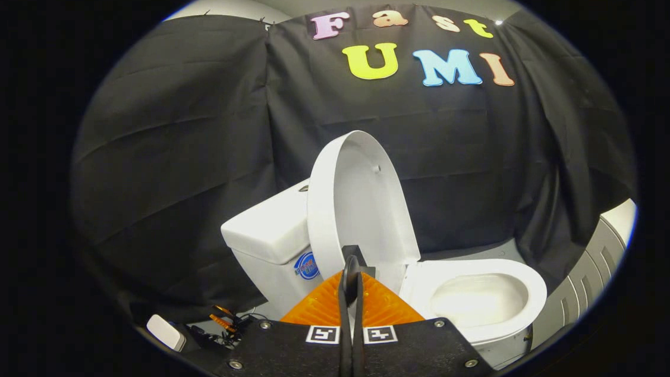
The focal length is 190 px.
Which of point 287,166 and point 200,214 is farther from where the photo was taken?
point 287,166

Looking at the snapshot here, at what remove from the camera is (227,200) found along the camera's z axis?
34.87 inches

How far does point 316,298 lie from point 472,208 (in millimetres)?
1168

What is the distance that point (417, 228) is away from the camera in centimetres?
104.9

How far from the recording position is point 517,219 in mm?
851

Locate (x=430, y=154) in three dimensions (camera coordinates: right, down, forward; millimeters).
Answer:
(508, -216, 942)

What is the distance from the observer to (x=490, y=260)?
0.370 m

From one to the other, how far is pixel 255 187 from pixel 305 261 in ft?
2.982

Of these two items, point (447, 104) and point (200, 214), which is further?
point (447, 104)

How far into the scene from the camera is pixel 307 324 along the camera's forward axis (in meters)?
0.075

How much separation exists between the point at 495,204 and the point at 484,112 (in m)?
0.646

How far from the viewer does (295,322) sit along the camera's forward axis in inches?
2.96

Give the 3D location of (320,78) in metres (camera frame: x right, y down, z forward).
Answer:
(-0.108, -0.750, 0.984)

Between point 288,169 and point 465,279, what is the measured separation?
102.3 centimetres

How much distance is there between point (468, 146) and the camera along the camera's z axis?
34.27 inches

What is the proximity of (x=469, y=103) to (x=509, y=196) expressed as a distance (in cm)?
69.6

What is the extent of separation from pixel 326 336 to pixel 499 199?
4.214 feet

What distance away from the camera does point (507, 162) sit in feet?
2.655

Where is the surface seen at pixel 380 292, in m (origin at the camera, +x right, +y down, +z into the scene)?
(0.027, 0.076, 0.105)

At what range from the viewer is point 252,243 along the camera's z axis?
0.186 metres
